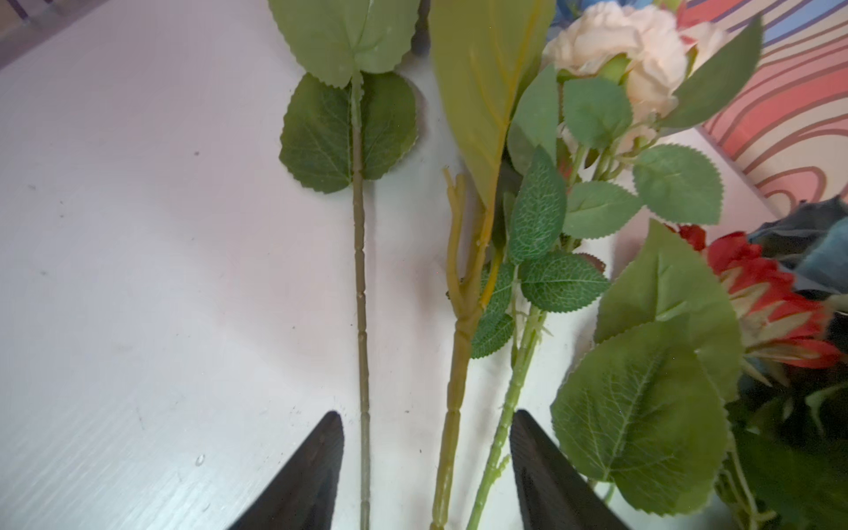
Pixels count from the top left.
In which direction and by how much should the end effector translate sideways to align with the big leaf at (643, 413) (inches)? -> Should be 4.3 in to the right.
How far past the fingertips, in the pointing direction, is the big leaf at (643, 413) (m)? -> 0.038 m in the pointing direction.
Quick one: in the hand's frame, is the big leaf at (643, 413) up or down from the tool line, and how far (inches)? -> The gripper should go 1.7 in down.
